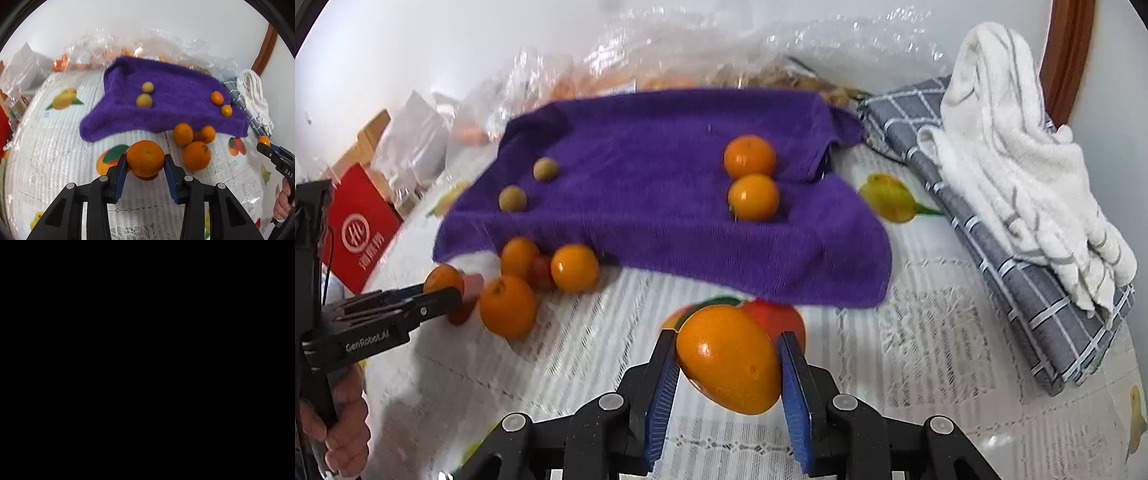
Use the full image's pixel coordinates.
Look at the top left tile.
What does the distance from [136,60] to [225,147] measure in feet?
1.00

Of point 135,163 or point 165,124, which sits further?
point 165,124

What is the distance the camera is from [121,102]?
0.16 m

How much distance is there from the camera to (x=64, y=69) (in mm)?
234

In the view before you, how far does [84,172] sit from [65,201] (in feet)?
0.26

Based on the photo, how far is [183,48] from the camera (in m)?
0.30

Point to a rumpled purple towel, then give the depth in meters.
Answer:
(175,103), 0.226 meters

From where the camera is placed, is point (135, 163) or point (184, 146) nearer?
point (135, 163)

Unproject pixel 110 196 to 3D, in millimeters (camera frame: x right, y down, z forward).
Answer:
(-23, 44, 61)

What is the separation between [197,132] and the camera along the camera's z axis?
0.17 metres

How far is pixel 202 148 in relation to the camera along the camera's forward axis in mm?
137

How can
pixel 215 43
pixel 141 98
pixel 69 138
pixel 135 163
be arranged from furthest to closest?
pixel 215 43
pixel 141 98
pixel 69 138
pixel 135 163

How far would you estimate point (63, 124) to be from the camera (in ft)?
0.50

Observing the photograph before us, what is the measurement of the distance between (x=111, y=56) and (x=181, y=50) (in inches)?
8.98

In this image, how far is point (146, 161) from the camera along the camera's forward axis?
0.10 metres

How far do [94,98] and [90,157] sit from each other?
11.7 centimetres

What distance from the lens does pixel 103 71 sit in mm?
259

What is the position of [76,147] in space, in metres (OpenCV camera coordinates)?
(-0.098, 0.027, 0.138)
